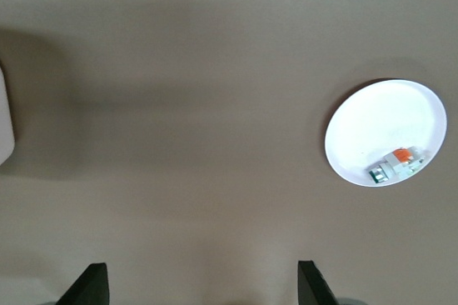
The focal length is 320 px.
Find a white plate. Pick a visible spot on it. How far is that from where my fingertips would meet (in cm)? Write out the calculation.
Where the fingertips would meet: pixel (202, 267), depth ≈ 16.4 cm
White plate: pixel (391, 115), depth ≈ 50.4 cm
Forward = object depth − fingertip depth = 50.4 − 16.4 = 34.0 cm
Right of the fingertips ≈ 27.5 cm
Down from the fingertips ≈ -11.5 cm
Total distance = √(forward² + right² + down²) = √(34.0² + 27.5² + (-11.5)²) = 45.2 cm
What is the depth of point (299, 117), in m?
0.52
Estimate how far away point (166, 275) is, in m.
0.69
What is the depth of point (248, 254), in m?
0.65
